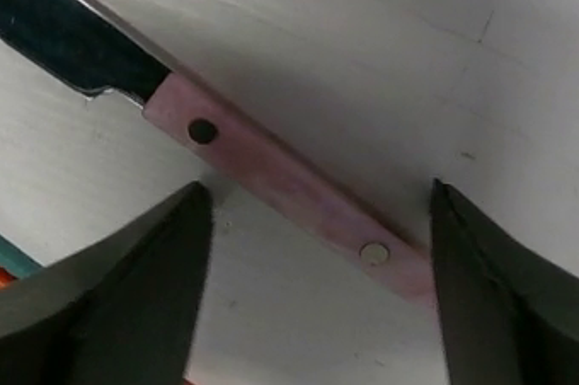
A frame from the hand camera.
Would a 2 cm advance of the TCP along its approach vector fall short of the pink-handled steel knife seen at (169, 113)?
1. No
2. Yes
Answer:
1
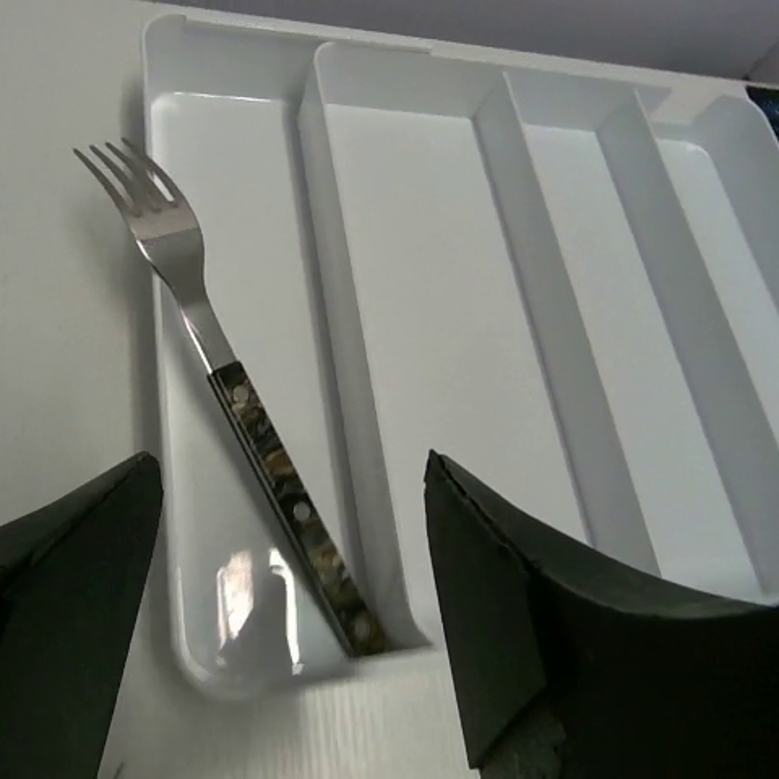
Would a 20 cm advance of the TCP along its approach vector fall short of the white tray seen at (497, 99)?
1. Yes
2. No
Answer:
1
